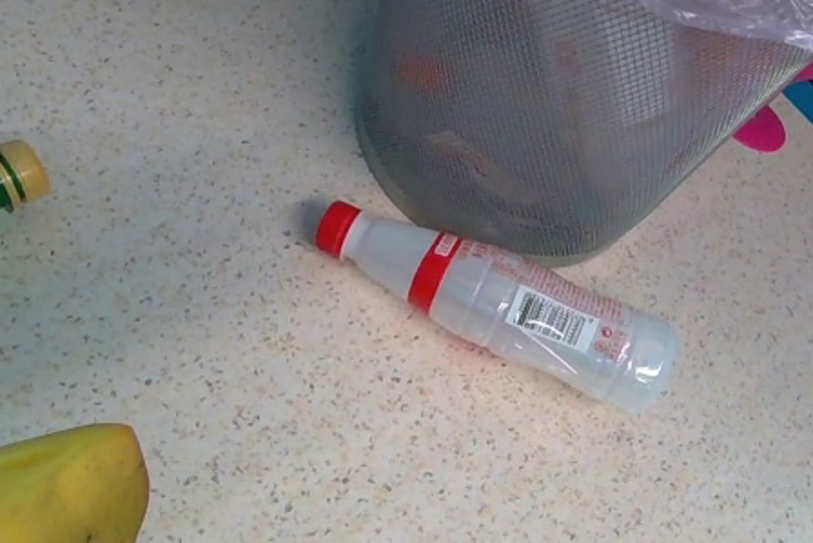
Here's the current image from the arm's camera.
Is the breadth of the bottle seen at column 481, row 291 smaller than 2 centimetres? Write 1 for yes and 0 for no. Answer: 0
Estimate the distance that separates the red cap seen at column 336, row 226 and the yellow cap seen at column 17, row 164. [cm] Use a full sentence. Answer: The yellow cap seen at column 17, row 164 lies at a distance from the red cap seen at column 336, row 226 of about 15.4 centimetres.
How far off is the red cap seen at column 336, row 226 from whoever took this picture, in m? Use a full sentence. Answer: The depth of the red cap seen at column 336, row 226 is 0.390 metres.
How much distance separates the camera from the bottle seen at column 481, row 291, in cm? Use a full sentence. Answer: The bottle seen at column 481, row 291 has a depth from the camera of 37.2 centimetres.
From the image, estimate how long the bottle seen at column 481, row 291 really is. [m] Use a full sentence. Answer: At its longest, the bottle seen at column 481, row 291 measures roughly 0.204 metres.
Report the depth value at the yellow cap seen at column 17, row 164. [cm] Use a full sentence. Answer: Seen from the camera, the yellow cap seen at column 17, row 164 lies at a depth of 32.8 centimetres.
